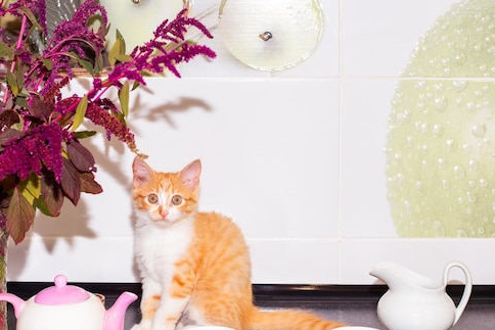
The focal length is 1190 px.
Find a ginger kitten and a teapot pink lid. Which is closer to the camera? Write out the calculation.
Ginger kitten: pixel (197, 266), depth ≈ 160.9 cm
Teapot pink lid: pixel (61, 293), depth ≈ 143.7 cm
Comparison: 143.7 < 160.9
Closer to the camera: teapot pink lid
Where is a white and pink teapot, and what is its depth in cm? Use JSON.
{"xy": [61, 326], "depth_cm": 141.2}
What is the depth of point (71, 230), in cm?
181.7
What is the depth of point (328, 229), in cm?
179.9
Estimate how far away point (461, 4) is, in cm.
176.3
